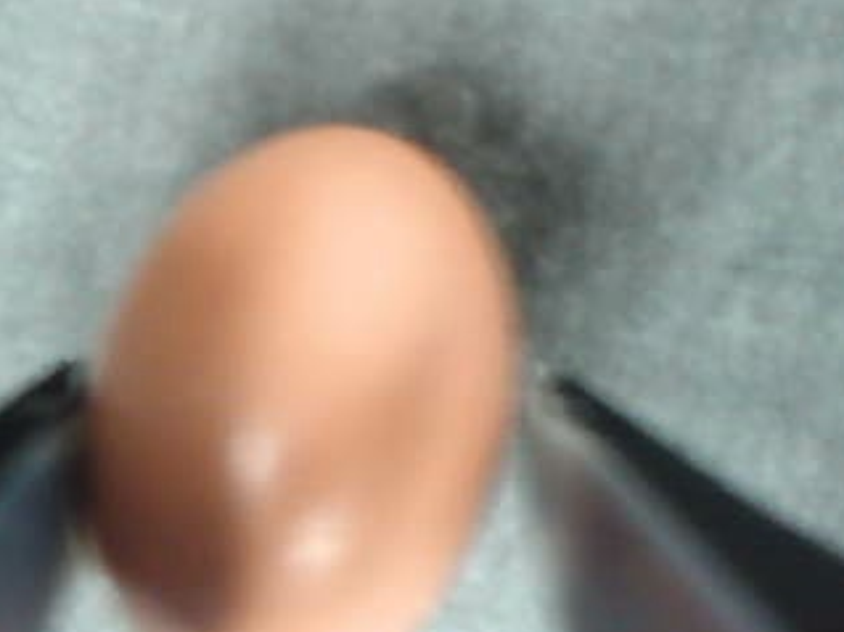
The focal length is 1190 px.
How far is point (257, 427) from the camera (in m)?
0.105
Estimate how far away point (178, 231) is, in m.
0.120
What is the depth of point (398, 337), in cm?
10.8
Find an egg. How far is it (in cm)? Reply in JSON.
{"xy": [302, 403], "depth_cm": 10.5}
